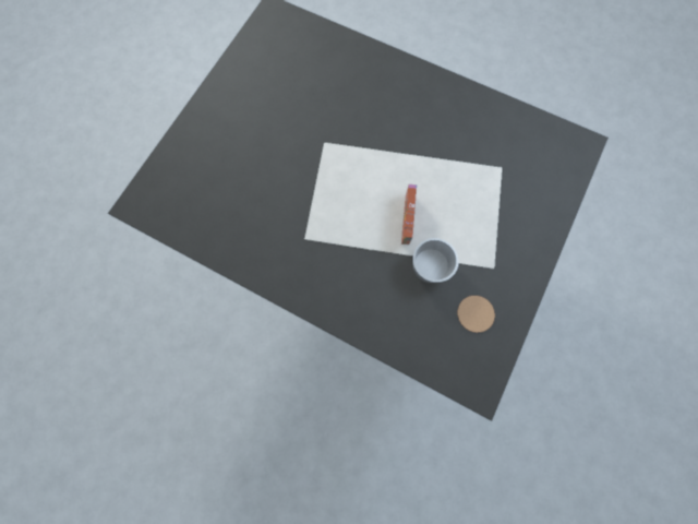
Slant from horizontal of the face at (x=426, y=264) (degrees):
0
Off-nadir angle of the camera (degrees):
14
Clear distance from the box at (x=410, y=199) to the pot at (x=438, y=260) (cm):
2.2
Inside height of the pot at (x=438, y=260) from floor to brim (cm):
5.3
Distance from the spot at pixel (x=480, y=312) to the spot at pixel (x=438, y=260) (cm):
16.2
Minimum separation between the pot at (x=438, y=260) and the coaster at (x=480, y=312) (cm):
7.0
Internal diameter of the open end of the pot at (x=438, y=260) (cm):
9.9
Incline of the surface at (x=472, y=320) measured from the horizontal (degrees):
0
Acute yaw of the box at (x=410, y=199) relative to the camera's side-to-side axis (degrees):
83
